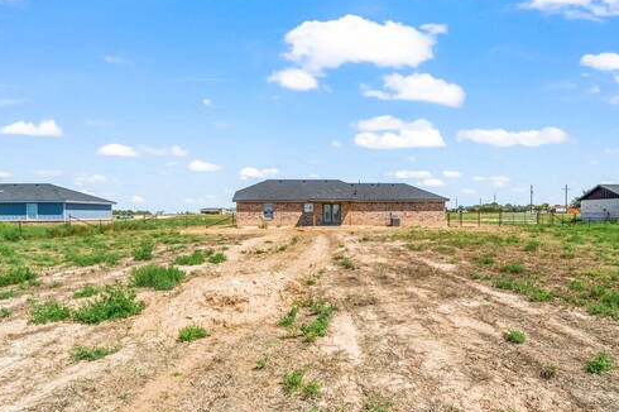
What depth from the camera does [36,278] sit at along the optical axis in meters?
16.6

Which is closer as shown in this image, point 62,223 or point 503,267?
point 503,267

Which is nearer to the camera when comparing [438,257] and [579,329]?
[579,329]

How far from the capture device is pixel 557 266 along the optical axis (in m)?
17.1

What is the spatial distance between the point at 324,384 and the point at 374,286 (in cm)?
776

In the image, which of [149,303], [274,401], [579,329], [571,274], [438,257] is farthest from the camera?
[438,257]

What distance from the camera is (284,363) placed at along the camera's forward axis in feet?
24.5

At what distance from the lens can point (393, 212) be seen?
47476mm

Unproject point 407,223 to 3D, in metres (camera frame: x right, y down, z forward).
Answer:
(10.19, 1.80, 47.53)

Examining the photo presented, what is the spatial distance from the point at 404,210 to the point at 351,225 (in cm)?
579

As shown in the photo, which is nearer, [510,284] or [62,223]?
[510,284]

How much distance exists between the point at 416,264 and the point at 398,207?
96.8 ft

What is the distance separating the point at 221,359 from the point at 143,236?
2906cm

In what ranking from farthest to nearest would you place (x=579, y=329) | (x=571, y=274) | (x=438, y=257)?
(x=438, y=257) → (x=571, y=274) → (x=579, y=329)

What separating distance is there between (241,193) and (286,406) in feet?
142

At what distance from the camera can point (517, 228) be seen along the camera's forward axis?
134 feet

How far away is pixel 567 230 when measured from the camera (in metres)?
36.3

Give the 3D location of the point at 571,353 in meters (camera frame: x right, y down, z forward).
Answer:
(4.46, 2.51, 7.55)

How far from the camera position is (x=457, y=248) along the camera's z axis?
24428 millimetres

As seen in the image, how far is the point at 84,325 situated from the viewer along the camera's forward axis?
408 inches

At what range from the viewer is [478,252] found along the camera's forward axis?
2233 centimetres

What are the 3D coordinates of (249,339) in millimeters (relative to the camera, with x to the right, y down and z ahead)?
(-1128, 2548, 8925)

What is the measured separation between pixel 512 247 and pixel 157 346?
68.0 ft
